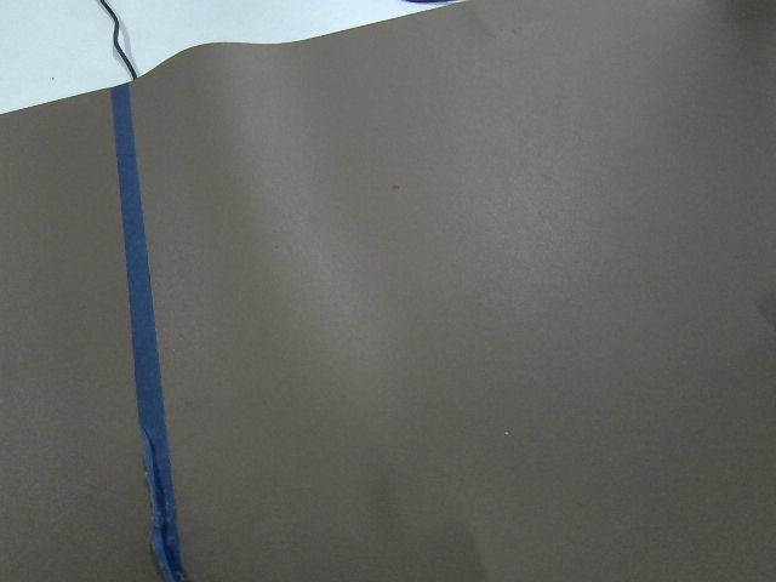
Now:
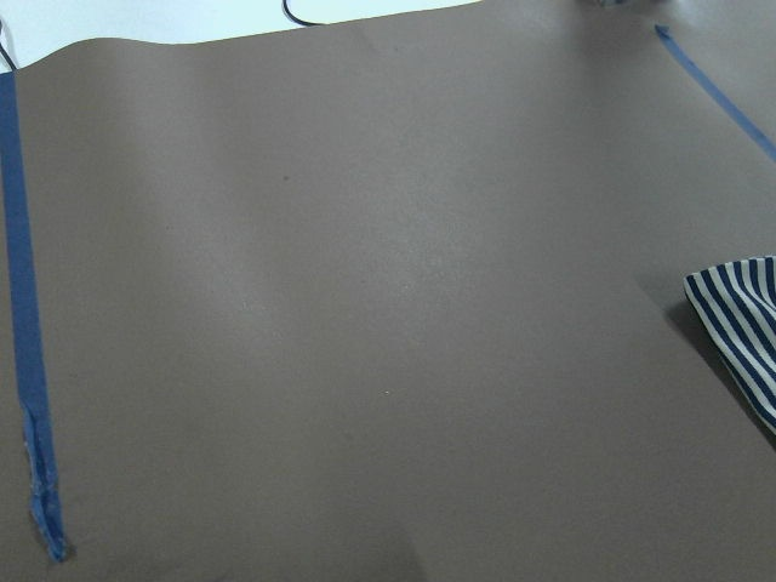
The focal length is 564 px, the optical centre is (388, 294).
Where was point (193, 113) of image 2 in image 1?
[299, 118]
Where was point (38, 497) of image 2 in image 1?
[158, 529]
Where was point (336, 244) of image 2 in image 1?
[449, 261]
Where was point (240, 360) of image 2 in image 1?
[350, 391]
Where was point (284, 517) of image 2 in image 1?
[396, 567]
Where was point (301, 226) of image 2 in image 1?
[411, 241]
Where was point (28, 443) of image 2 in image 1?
[148, 471]
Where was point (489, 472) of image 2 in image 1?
[623, 531]
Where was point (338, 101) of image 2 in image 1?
[451, 96]
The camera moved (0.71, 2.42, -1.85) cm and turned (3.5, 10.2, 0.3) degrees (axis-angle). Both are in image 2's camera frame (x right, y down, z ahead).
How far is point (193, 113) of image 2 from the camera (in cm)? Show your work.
Same point in image 1: (299, 118)
Lens distortion: small
Without the rotation = (299, 118) rotated by (-3.5, -10.2, -0.3) degrees = (194, 149)
Shift in y = 149 - 113 = 36 px
Pixels from centre = 149 - 294 = -145 px
Depth = (focal length * move down - pixels from centre * move ahead) / shift = (564 * 2.42 - (-145) * (-1.85)) / 36 = (1364.88 - 268.25) / 36 = 1096.63 / 36 = 30.5 cm
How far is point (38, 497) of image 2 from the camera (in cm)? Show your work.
Same point in image 1: (158, 529)
Lens distortion: small
Without the rotation = (158, 529) rotated by (-3.5, -10.2, -0.3) degrees = (22, 598)
Shift in y = 598 - 497 = 101 px
Pixels from centre = 598 - 294 = 304 px
Depth = (focal length * move down - pixels from centre * move ahead) / shift = (564 * 2.42 - 304 * (-1.85)) / 101 = (1364.88 - (-562.4)) / 101 = 1927.28 / 101 = 19.1 cm
